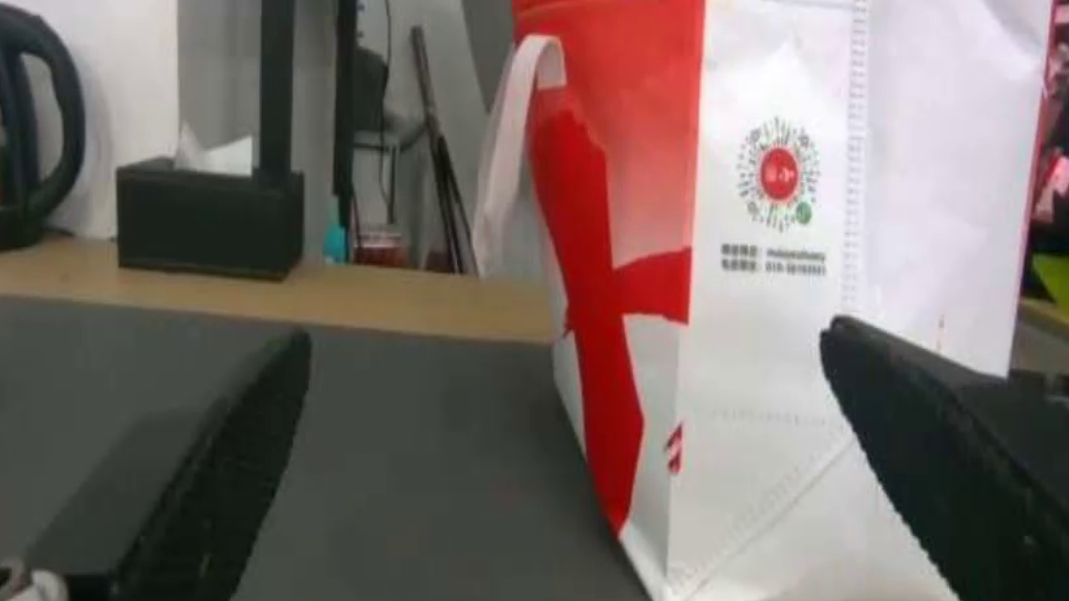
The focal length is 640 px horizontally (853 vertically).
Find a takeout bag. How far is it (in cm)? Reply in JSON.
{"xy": [766, 134], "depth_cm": 32.6}
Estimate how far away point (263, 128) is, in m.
0.988
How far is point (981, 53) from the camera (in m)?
0.326
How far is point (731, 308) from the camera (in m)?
0.332
